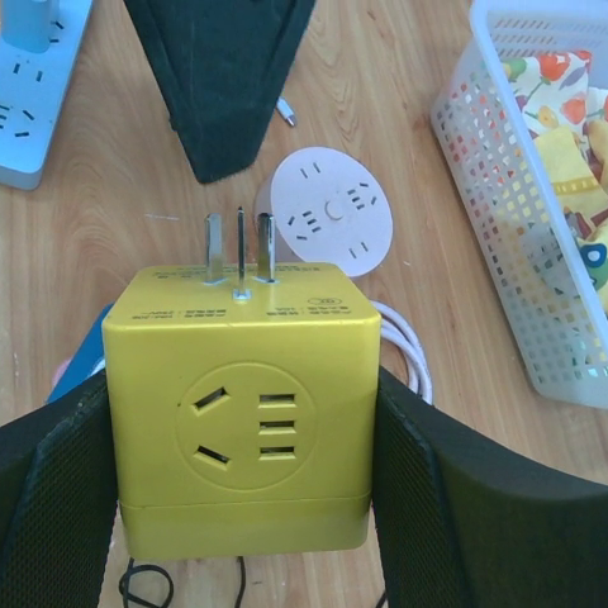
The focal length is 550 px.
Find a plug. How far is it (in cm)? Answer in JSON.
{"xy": [242, 345], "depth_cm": 11.2}
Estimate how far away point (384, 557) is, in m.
0.12
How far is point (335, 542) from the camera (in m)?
0.13
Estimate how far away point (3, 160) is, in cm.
30.2
